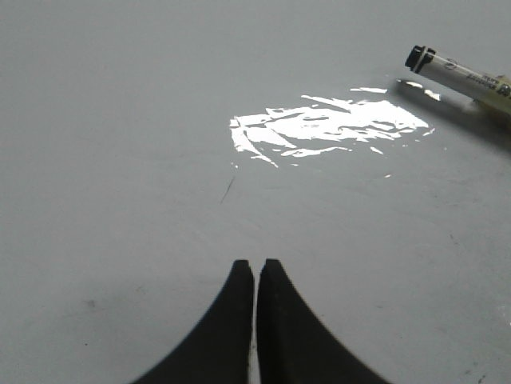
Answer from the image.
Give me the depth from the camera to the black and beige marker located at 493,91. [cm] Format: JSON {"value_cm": 21.7}
